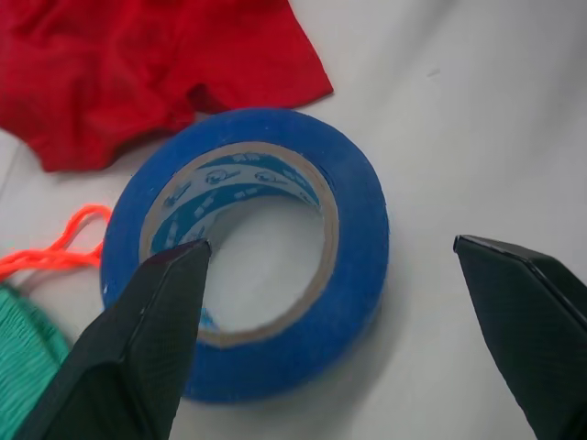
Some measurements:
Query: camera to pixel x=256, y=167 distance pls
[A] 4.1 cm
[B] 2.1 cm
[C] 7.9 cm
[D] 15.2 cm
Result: D
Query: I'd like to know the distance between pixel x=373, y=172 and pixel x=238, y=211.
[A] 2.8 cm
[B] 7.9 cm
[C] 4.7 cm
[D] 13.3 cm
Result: B
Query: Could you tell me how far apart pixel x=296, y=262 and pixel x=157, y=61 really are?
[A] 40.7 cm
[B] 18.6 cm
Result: B
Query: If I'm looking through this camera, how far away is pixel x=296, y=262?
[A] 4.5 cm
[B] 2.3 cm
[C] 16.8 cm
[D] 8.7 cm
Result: C
